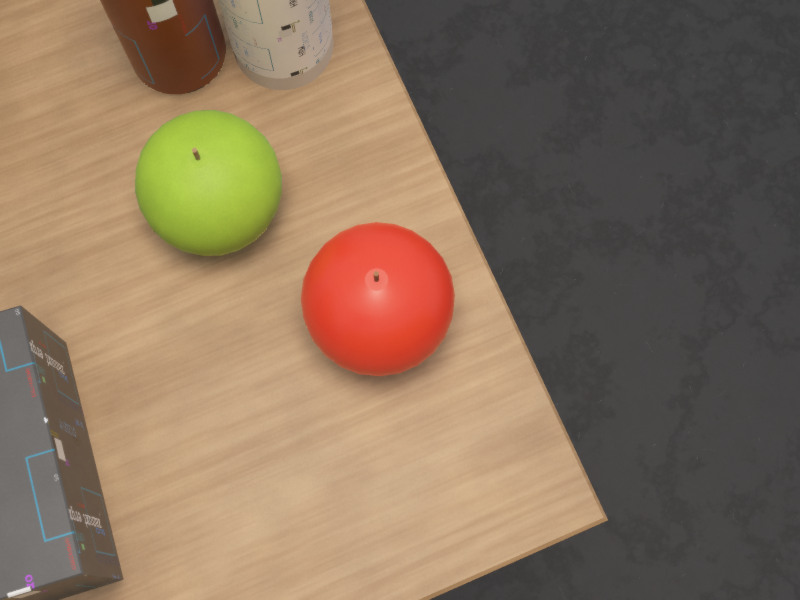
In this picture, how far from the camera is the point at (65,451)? 0.541 m
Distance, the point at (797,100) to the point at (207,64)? 1.038 m
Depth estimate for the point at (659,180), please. 1.441 m
